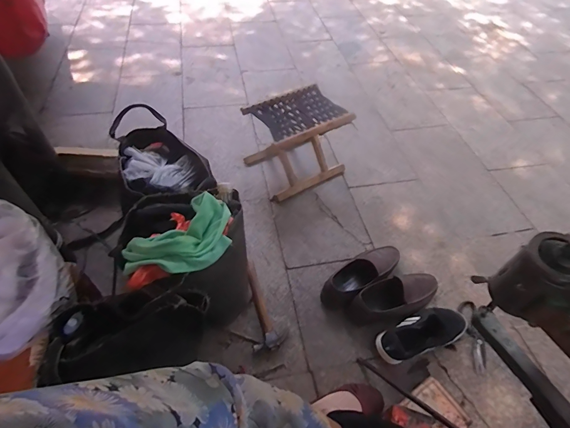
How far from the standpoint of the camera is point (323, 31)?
1.980 metres

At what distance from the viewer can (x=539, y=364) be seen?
86.0 centimetres

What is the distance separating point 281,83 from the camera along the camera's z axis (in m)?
1.602

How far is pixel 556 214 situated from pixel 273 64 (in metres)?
1.392

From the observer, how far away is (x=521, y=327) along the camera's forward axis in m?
0.919

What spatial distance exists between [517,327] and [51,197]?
1.455m

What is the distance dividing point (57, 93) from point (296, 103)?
127.8 cm

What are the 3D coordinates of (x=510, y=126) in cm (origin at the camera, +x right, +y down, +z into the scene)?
(98.8, -38.2, 146.2)

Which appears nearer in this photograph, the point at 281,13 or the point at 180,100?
the point at 180,100

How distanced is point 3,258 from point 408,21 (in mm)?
2337

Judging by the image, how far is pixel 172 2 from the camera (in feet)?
7.388

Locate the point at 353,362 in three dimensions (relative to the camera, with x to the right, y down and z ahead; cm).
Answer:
(17.4, 37.8, 85.1)

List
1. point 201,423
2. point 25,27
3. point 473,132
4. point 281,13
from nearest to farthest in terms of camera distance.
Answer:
point 201,423 < point 25,27 < point 473,132 < point 281,13

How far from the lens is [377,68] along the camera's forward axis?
1.743m

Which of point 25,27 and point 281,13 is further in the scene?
point 281,13

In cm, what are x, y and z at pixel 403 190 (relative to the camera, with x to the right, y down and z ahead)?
(43.6, -8.7, 122.9)

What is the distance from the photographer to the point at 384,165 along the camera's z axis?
1.301 metres

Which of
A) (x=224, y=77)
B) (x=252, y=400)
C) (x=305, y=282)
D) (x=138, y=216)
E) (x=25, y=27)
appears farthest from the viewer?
(x=224, y=77)

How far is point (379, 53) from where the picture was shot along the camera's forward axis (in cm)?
184.8

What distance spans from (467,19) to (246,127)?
5.692 ft

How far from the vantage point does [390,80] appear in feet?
5.473

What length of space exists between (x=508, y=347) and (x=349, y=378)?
0.466 m

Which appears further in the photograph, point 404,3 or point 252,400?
point 404,3
